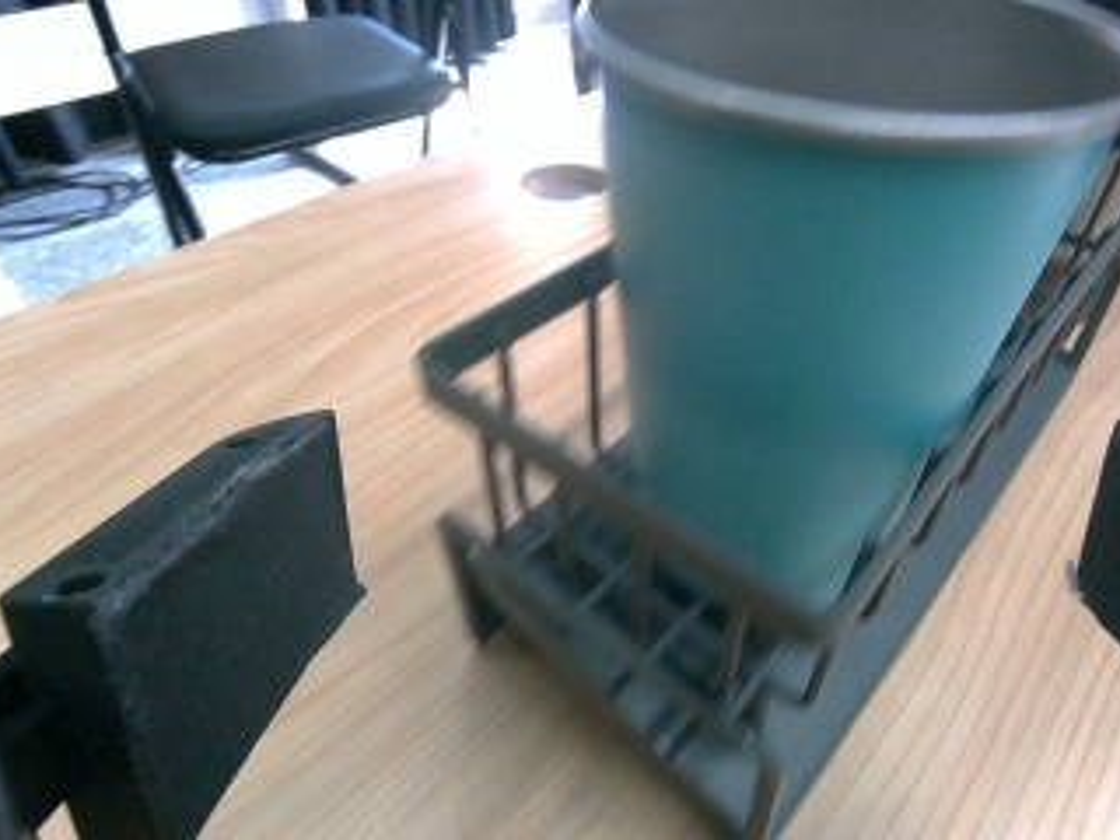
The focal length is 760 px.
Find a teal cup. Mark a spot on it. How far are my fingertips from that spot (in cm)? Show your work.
Where the fingertips would meet: at (709, 470), depth ≈ 11.4 cm
Teal cup: at (859, 145), depth ≈ 8.5 cm
Forward = object depth - fingertip depth = 8.5 - 11.4 = -2.9 cm
Right of the fingertips ≈ 1.5 cm
Down from the fingertips ≈ -3.9 cm
Distance = √(forward² + right² + down²) = √((-2.9)² + 1.5² + (-3.9)²) = 5.1 cm
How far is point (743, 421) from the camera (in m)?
0.124
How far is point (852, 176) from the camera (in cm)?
8.9
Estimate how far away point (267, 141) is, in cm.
93.2
